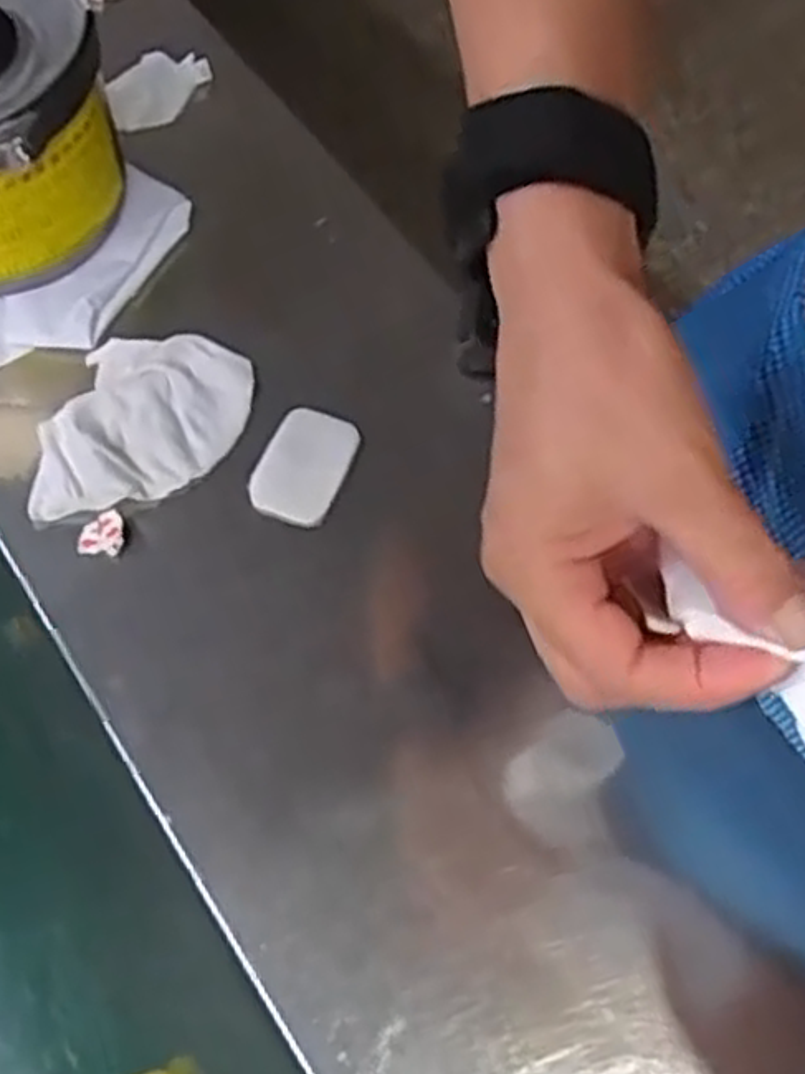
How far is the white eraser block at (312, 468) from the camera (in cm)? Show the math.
Opposite edges: (331, 414), (276, 519)
True size ≈ 5.7 cm
Size in the image = √((331 − 276)² + (519 − 414)²) = 119 px
Focal length ≈ 1110 px
Distance = focal length × true size / size in the image = 1110 × 5.7 / 119 = 53.2 cm
